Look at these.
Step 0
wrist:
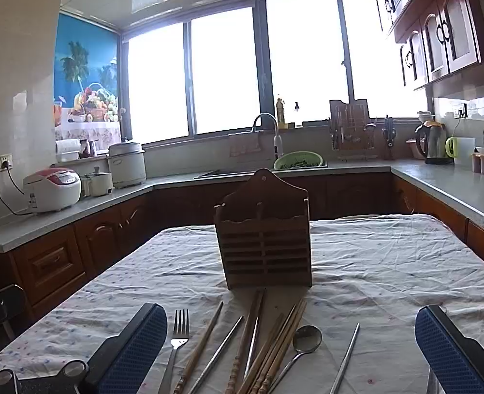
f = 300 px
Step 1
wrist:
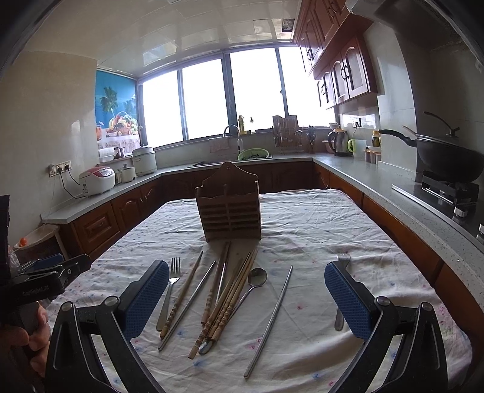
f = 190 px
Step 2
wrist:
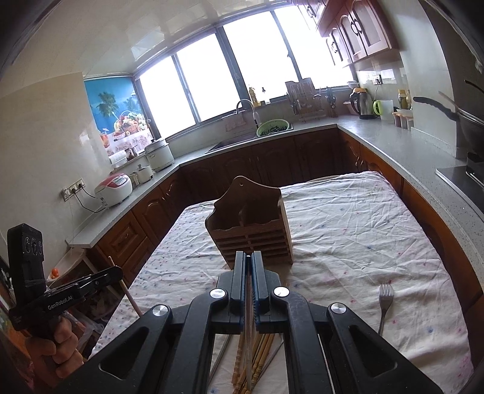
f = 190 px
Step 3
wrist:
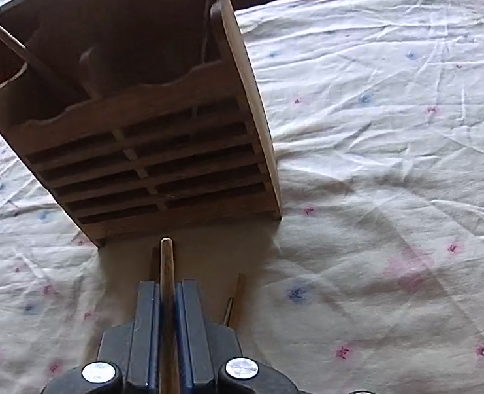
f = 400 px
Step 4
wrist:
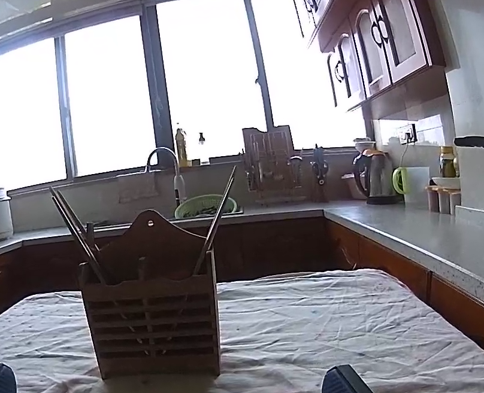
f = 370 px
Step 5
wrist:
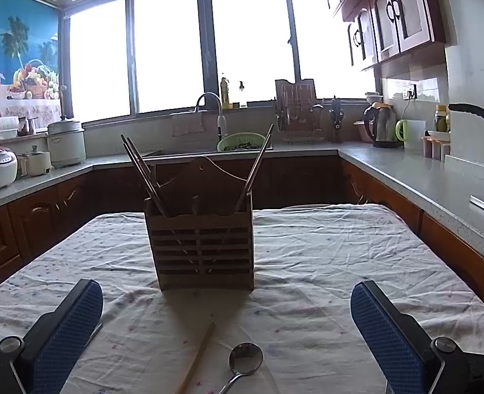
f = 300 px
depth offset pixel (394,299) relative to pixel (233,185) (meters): -0.1
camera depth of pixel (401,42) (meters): 1.0
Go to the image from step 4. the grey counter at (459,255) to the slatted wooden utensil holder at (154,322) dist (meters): 0.5
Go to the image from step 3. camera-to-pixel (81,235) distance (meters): 0.3
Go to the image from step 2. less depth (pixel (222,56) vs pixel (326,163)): pixel (326,163)
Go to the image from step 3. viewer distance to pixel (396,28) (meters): 0.4
